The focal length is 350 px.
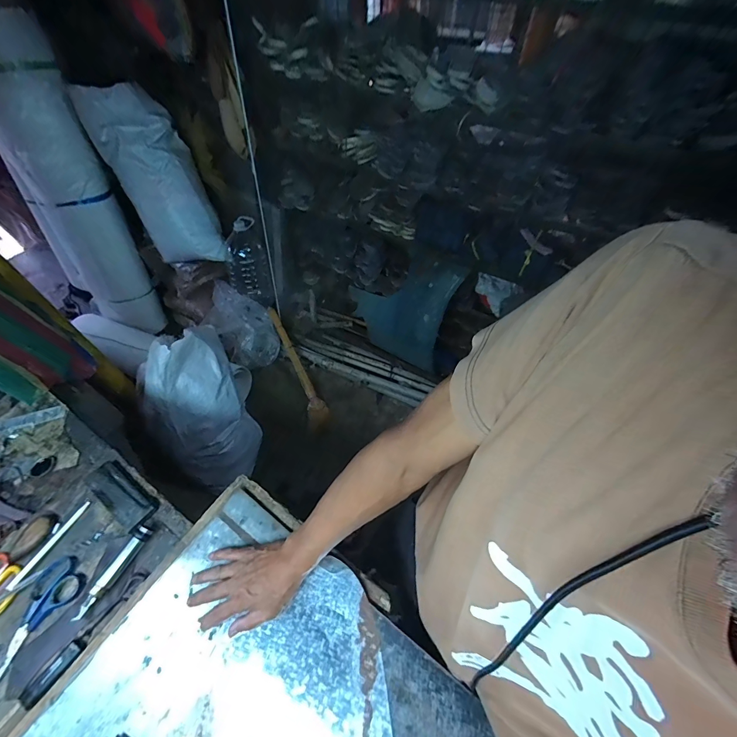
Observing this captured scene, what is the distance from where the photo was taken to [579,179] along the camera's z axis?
0.94 meters

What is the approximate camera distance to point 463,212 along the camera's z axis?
1.19 metres

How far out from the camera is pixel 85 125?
1405mm

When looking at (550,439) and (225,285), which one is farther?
(225,285)

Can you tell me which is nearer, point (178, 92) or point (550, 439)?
point (550, 439)

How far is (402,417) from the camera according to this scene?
1713mm

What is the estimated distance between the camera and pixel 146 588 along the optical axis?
52.2cm

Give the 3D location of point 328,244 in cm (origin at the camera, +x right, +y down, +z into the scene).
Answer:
(-18.4, -56.8, 159.1)

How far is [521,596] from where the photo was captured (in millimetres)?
277

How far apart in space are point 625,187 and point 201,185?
5.555ft

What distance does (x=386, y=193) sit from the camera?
1.27 m

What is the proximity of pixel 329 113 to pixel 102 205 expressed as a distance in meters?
1.17

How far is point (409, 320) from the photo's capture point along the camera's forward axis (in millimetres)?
1506

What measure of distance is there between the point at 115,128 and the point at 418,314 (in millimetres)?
1445

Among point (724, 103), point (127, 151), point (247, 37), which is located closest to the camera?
point (724, 103)

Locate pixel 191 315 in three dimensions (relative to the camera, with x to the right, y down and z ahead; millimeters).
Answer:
(-939, -281, 1838)

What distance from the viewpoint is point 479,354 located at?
1.047 ft

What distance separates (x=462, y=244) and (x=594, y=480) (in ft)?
3.97

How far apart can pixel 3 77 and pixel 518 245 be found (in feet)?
6.17

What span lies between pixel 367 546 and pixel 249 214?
1.44m

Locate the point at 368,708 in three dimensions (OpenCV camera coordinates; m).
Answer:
(0.000, 0.429, 0.438)

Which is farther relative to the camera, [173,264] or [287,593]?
[173,264]

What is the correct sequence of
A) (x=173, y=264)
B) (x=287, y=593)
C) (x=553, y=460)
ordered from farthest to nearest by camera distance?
(x=173, y=264) → (x=287, y=593) → (x=553, y=460)
